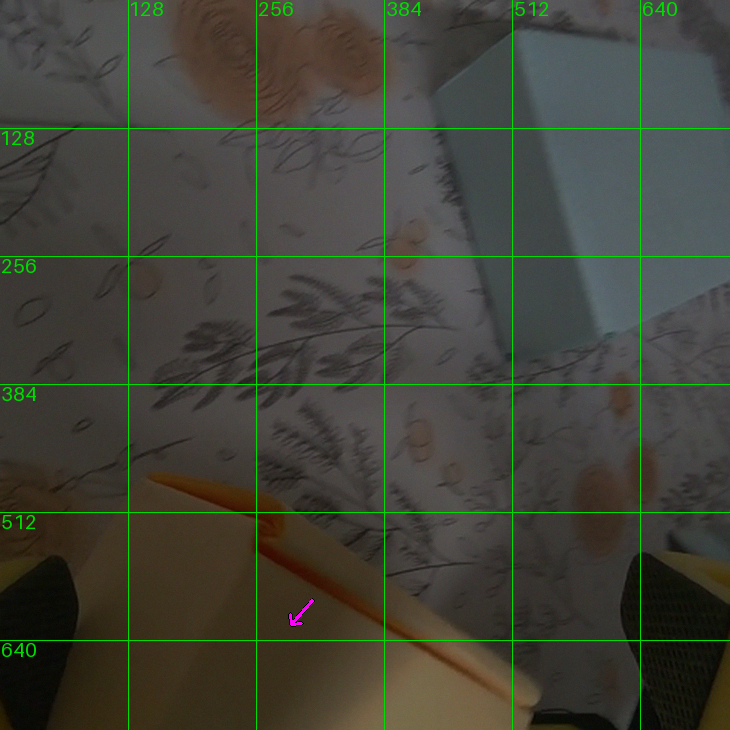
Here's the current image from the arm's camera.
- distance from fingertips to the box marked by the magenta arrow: 1.2 centimetres
